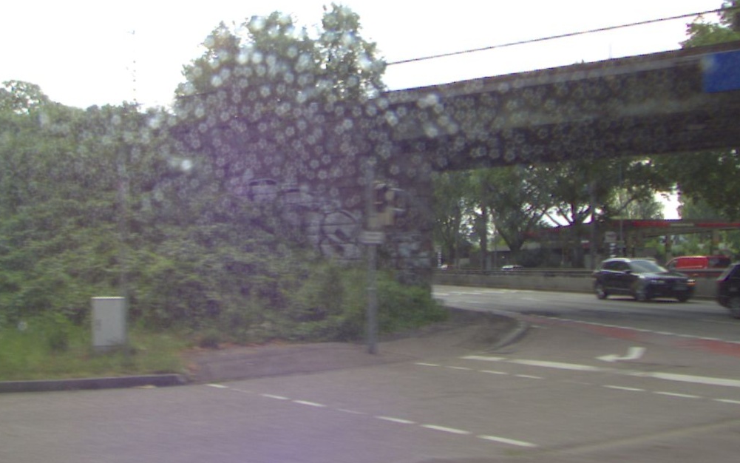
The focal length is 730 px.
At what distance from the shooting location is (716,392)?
987 cm

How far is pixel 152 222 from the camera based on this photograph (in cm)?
2052

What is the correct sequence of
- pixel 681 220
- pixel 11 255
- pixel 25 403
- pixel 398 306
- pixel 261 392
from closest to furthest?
pixel 25 403 < pixel 261 392 < pixel 11 255 < pixel 398 306 < pixel 681 220

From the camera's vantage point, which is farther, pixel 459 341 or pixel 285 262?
pixel 285 262

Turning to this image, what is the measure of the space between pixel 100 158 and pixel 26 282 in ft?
25.2

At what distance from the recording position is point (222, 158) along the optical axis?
81.6 ft

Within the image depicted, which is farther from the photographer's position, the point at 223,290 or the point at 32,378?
the point at 223,290

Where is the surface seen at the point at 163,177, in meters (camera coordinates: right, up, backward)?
(-6.44, 1.63, -22.07)

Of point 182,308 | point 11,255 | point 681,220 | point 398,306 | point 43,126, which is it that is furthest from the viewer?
point 681,220

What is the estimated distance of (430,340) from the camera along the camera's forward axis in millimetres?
16147

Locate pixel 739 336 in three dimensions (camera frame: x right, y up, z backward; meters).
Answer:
(7.88, -2.24, -17.23)

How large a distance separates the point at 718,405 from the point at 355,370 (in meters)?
5.32

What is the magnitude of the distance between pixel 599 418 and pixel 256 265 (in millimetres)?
12095

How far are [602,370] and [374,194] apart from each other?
483 inches

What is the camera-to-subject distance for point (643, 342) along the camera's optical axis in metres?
16.2

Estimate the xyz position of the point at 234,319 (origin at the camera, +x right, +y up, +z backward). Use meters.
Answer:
(-3.03, -1.88, -15.92)

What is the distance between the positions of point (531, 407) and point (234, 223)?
15136 millimetres

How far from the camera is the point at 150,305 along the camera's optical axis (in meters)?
15.8

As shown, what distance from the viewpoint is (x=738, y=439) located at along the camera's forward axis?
719 cm

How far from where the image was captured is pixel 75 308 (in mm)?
12638

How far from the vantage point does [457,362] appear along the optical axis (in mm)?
13208

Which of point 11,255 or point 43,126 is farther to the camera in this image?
point 43,126

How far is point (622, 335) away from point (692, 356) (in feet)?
14.1
